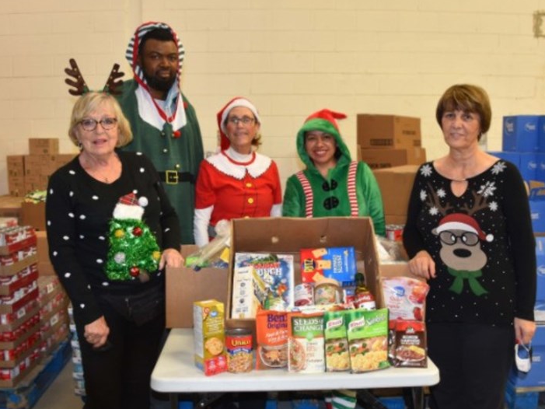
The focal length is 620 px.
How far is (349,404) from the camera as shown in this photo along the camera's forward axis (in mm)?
2778

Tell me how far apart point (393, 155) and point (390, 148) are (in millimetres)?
70

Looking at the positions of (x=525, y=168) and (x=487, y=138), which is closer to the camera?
(x=525, y=168)

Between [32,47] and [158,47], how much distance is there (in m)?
2.90

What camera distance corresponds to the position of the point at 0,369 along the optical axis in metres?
3.36

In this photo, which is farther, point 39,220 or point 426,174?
point 39,220

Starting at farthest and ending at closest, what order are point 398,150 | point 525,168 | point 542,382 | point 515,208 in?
1. point 398,150
2. point 525,168
3. point 542,382
4. point 515,208

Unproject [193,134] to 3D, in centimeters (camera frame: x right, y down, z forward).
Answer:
(-39, -34, 304)

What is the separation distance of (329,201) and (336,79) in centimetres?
274

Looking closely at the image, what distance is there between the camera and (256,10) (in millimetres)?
5207

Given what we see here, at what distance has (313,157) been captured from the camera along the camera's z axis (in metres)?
2.83

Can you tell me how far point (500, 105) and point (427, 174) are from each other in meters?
3.74

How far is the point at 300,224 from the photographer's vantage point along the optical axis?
7.04 ft

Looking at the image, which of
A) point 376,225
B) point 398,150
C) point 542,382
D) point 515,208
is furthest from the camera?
point 398,150

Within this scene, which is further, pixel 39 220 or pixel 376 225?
pixel 39 220

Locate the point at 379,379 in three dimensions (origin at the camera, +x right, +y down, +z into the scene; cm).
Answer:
(29, 48, 170)

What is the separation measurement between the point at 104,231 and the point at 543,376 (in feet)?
8.22

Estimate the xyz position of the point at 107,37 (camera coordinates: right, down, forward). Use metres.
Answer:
(-1.37, -1.39, 5.18)

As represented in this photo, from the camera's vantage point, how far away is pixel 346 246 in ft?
7.21

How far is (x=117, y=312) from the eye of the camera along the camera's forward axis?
7.05 ft

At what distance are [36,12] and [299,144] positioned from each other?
337cm

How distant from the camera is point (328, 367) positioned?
5.68 ft

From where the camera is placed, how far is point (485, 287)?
2.02 m
